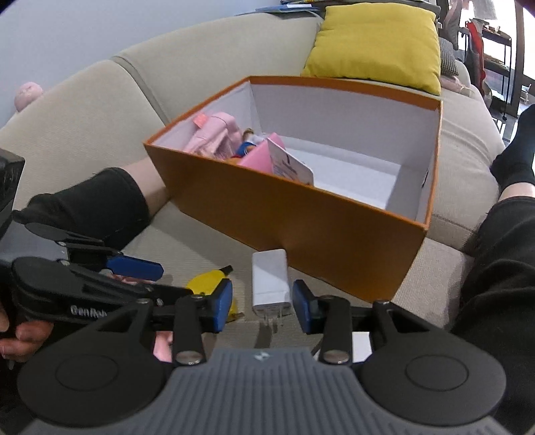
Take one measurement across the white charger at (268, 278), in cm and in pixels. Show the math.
Physical size ≈ 6.1 cm
Edge pixels: (266, 251), (273, 320)
Apparent size = √((273 - 266)² + (320 - 251)²) = 69 px
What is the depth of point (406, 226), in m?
0.12
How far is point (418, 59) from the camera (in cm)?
46.6
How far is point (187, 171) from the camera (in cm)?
22.5
